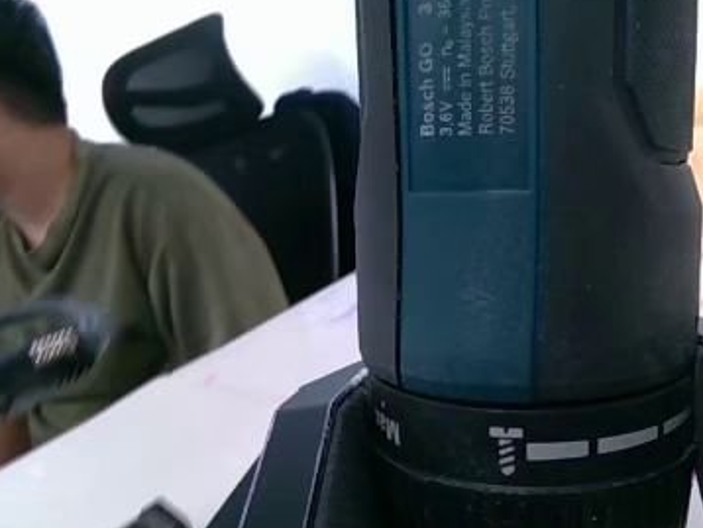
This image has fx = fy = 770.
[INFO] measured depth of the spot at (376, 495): 8.4 cm.
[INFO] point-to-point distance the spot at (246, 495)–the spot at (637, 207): 4.6 cm.
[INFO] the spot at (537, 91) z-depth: 6.9 cm.
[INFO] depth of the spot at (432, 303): 7.5 cm.
